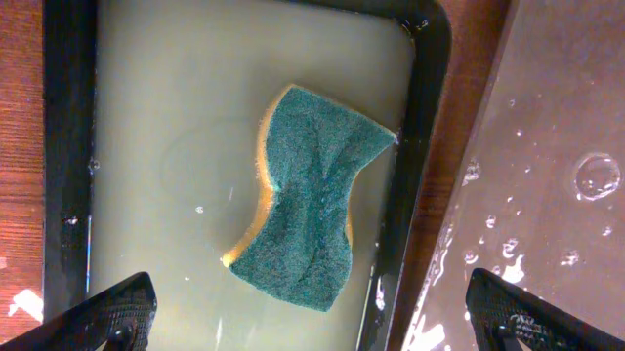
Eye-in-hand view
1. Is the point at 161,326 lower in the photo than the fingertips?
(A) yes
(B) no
(A)
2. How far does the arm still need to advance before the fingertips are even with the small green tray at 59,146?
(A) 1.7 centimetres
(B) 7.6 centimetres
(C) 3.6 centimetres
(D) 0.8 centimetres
(B)
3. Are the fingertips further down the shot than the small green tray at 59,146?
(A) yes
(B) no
(A)
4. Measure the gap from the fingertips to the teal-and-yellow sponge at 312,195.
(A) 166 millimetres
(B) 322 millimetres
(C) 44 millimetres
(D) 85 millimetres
(D)
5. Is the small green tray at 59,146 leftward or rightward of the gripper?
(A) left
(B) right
(A)
